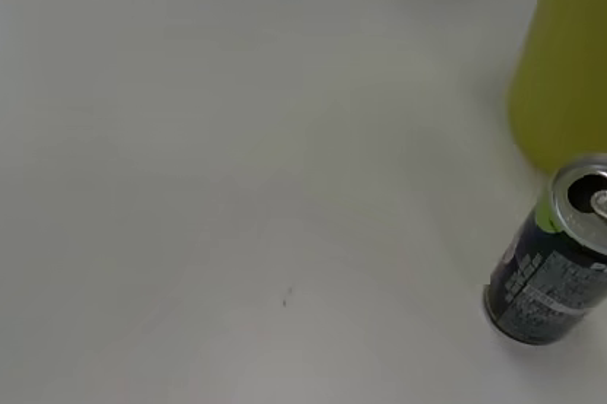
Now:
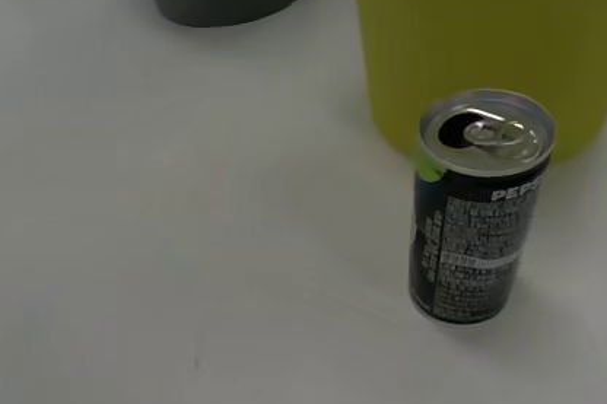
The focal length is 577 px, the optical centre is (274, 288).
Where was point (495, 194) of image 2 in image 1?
[595, 265]
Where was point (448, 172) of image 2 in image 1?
[562, 233]
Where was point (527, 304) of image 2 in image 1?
[582, 342]
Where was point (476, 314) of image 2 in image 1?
[533, 338]
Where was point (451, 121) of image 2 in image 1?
[585, 180]
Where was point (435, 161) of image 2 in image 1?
[555, 215]
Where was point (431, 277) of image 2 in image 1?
[508, 299]
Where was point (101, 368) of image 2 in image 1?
[199, 276]
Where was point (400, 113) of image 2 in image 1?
[538, 119]
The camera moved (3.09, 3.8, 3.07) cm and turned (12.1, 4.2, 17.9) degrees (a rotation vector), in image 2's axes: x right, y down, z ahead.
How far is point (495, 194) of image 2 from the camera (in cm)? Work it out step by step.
Match in image 1: (595, 265)
Lens distortion: small
With the camera's turn undone = (595, 265) rotated by (-12.1, -4.2, -17.9) degrees = (538, 296)
Parallax in y = 296 - 194 = 102 px
Pixels from centre = 296 - 288 = 8 px
Depth = (focal length * move down - pixels from centre * move ahead) / parallax = (577 * 3.8 - 8 * 3.07) / 102 = (2192.6 - 24.56) / 102 = 2168.04 / 102 = 21.3 cm
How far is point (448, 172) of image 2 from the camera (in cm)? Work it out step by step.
Match in image 1: (562, 233)
Lens distortion: small
With the camera's turn undone = (562, 233) rotated by (-12.1, -4.2, -17.9) degrees = (497, 277)
Parallax in y = 277 - 172 = 105 px
Pixels from centre = 277 - 288 = -11 px
Depth = (focal length * move down - pixels from centre * move ahead) / parallax = (577 * 3.8 - (-11) * 3.07) / 105 = (2192.6 - (-33.77)) / 105 = 2226.37 / 105 = 21.2 cm
